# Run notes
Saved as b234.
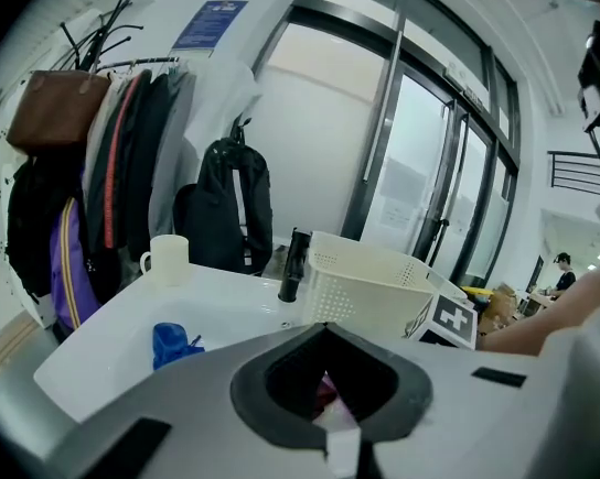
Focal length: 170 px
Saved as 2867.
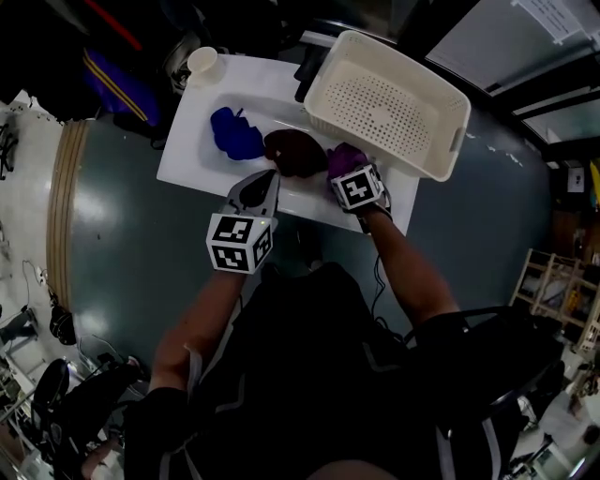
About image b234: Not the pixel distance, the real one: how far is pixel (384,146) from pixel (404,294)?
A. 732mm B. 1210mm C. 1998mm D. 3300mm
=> B
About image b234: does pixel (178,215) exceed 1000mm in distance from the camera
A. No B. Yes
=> A
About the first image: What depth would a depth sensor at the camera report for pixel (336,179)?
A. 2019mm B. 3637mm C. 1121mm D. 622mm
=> C
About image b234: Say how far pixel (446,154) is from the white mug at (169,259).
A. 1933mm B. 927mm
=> A
